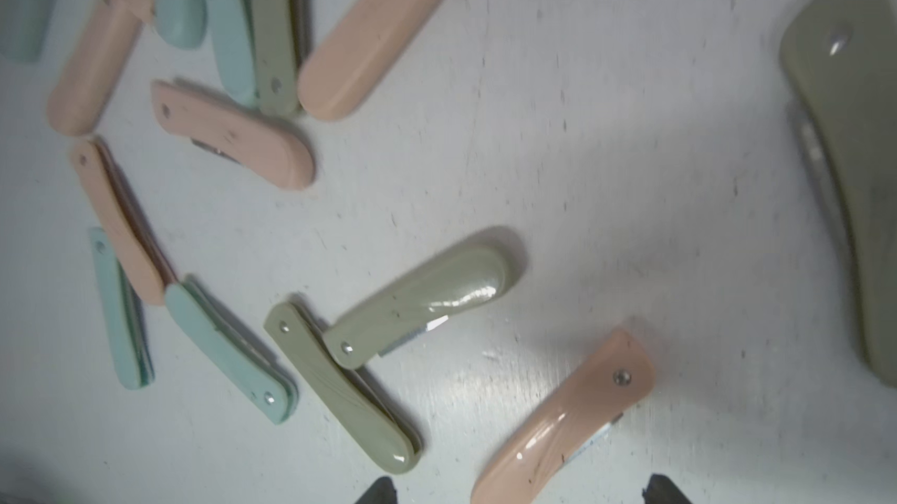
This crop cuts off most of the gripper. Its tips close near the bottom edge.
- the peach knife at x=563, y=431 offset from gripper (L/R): 0.021 m to the right
